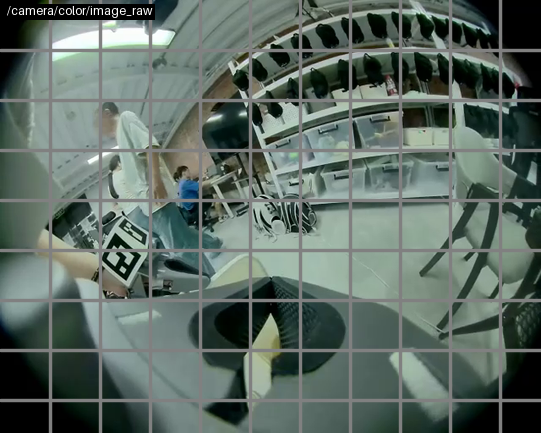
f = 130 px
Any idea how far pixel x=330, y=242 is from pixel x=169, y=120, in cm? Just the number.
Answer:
455.5
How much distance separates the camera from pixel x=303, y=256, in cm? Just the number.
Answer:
100.2
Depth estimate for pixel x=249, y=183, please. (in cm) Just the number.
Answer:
217.1
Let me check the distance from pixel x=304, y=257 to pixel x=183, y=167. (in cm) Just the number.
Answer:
230.6
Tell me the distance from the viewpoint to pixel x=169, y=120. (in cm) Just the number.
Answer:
242.2
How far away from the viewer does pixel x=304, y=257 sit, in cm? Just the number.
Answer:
99.2
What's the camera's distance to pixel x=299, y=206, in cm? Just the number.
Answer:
111.3
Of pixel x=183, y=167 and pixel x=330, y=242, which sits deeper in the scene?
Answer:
pixel x=183, y=167
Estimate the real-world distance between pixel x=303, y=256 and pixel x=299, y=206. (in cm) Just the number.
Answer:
42.9
